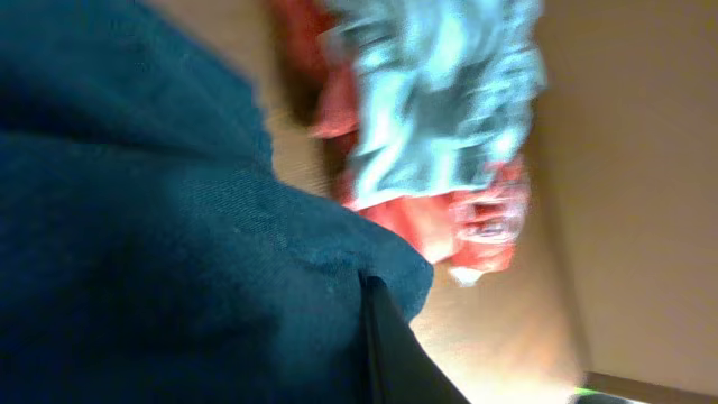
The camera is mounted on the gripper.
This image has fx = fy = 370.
Is point [591, 345] farther from the camera than point [449, 150]?

yep

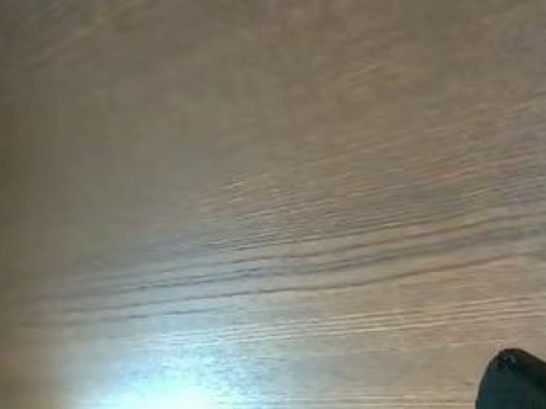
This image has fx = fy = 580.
Is point [6, 360] farther from the camera than point [532, 32]?

yep

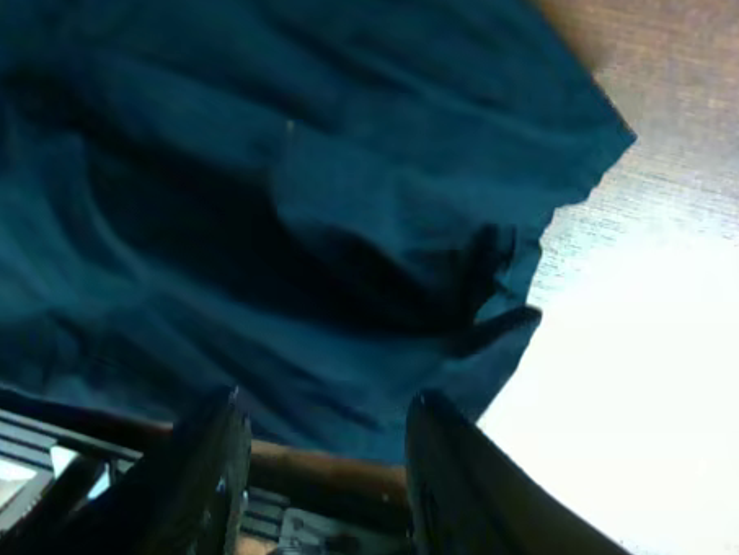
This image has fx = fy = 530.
Is point [467, 188] farther from the camera than point [36, 457]?

nope

